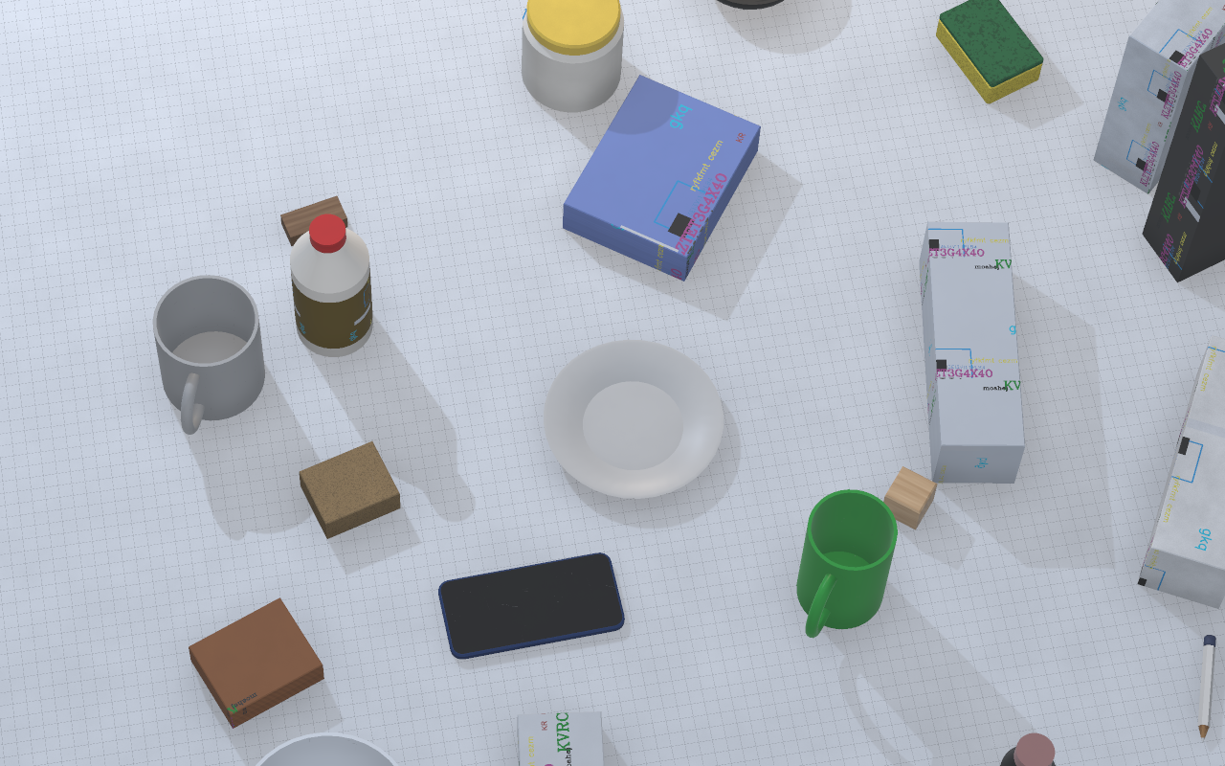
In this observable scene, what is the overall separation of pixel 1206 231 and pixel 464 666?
28.98 inches

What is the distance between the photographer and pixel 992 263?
2.932 metres

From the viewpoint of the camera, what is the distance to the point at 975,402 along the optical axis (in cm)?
286.7

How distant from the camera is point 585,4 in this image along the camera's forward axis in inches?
118.31

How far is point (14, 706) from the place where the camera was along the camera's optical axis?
9.127 ft

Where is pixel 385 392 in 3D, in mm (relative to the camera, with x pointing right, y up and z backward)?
(-193, -8, -2932)

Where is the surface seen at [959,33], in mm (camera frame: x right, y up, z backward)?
(311, 313, -3088)

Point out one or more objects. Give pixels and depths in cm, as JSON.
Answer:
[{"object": "bottle", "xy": [331, 288], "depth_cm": 284.9}, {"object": "mug", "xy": [209, 349], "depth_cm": 294.1}]

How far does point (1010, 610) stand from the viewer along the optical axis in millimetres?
2852

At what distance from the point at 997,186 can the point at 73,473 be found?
0.847m

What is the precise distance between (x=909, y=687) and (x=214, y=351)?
65.5 centimetres

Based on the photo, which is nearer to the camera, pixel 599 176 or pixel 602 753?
pixel 602 753

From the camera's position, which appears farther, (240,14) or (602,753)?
(240,14)

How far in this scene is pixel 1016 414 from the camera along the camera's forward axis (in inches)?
112.71

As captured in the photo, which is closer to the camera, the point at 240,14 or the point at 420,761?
the point at 420,761

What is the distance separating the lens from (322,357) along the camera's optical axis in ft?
9.664

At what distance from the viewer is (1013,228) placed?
119.32 inches

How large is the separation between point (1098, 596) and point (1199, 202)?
0.343m
